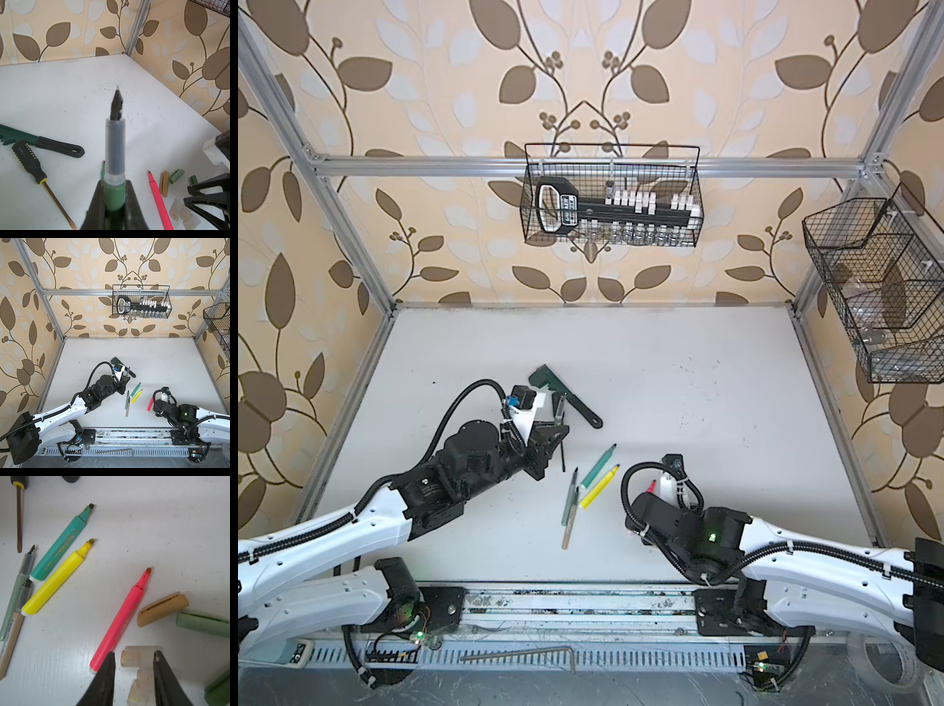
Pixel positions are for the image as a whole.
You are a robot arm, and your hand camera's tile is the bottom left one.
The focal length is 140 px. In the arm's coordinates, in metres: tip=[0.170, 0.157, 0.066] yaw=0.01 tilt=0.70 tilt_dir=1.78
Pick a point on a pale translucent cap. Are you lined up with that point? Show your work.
Pale translucent cap: pixel (137, 655)
Going straight down, the gripper lands at: (141, 641)
Gap right in the picture ≈ -0.004 m
Gap up in the picture ≈ -0.013 m
Picture right, in the arm's axes = (cos(yaw), sin(yaw)) = (cos(0.01), sin(0.01)) = (1.000, 0.010)
Picture up, in the arm's axes = (-sin(yaw), cos(yaw)) = (-0.010, 1.000)
Move = gap right × picture right + gap up × picture up = -0.004 × (1.000, 0.010) + (-0.013) × (-0.010, 1.000) = (-0.004, -0.013) m
New position = tip + move = (0.170, 0.157) + (-0.004, -0.013) = (0.166, 0.144) m
Length of the move = √((-0.004)² + (-0.013)²) = 0.014 m
Lined up (within 0.02 m)? 0.014 < 0.02, so yes
